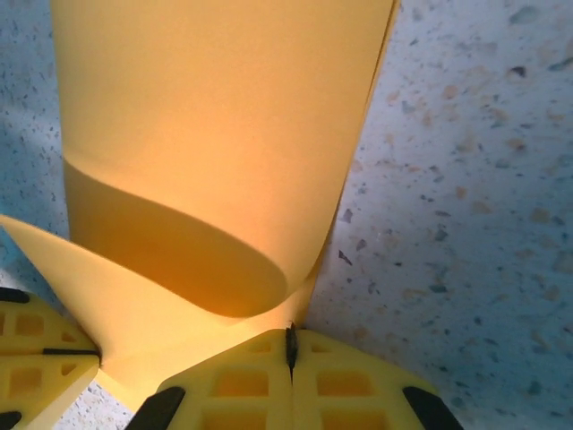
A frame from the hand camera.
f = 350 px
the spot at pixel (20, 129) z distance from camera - 13.4 cm.
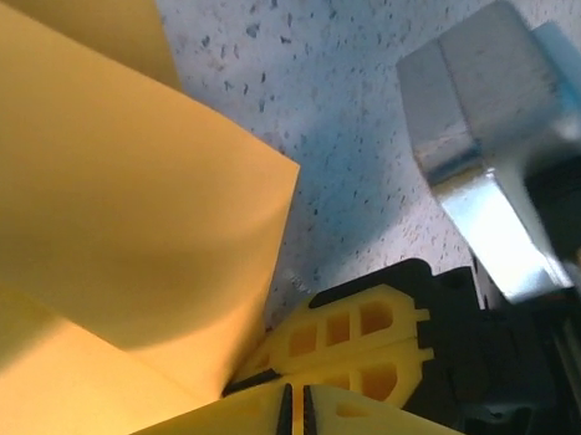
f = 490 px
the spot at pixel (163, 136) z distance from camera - 10.4 cm.
